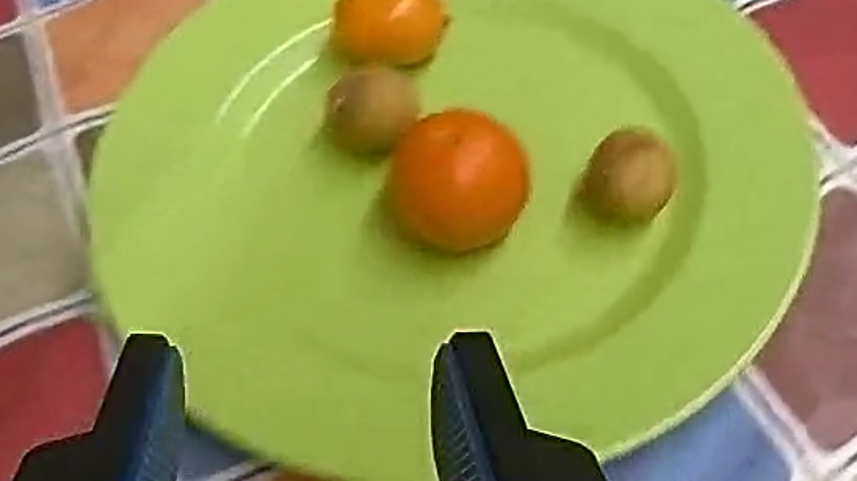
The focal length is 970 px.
Does the small orange fruit seen at (453,184) have a width larger than 8.2 cm? (Y/N)

N.

The green plate seen at (245,240) — depth (cm)? Reply in plain English.

From the viewpoint of this photo, the green plate seen at (245,240) is 28.7 cm away.

